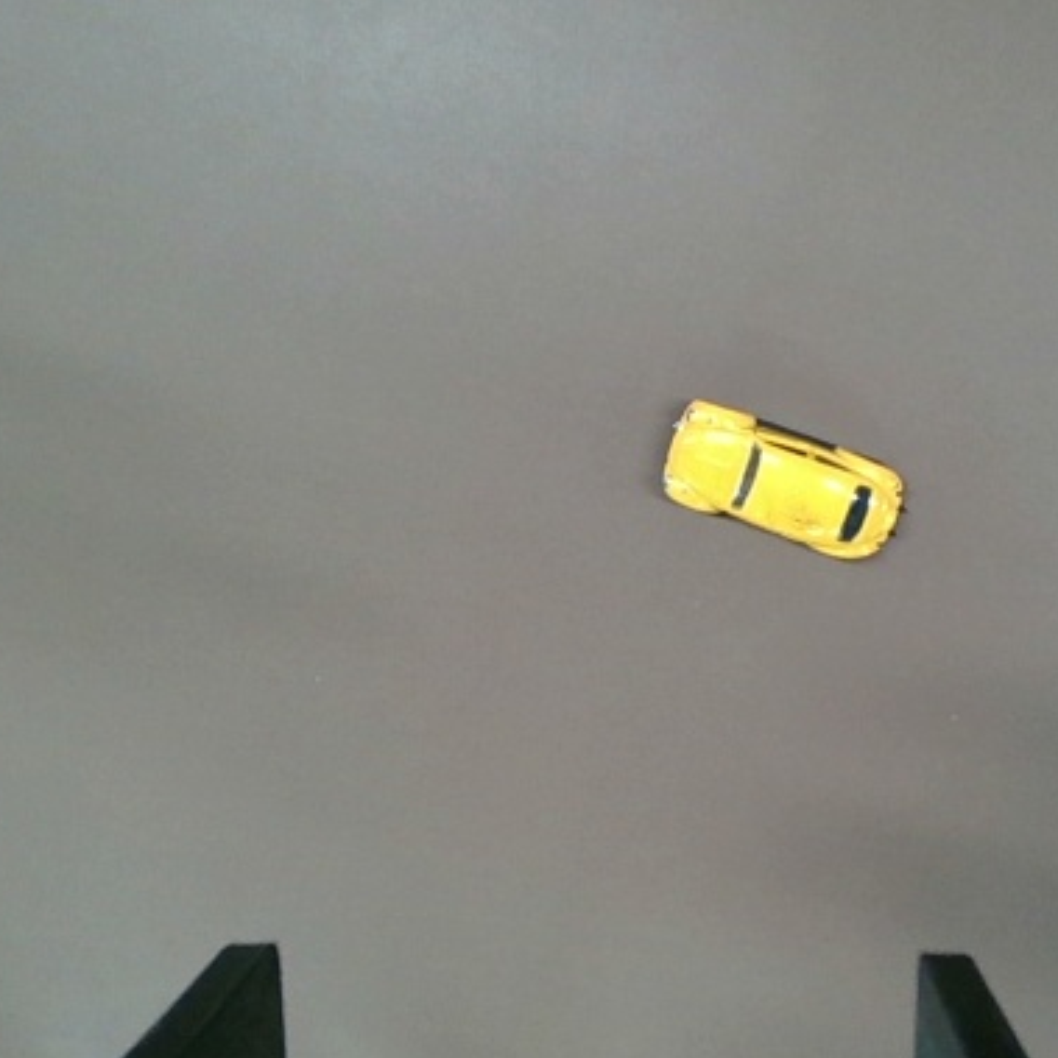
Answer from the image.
The yellow beetle car is roughly 4.5 cm across.
The longest visible dimension of the yellow beetle car is 10.6 cm.
The depth of the yellow beetle car is 46.8 cm.
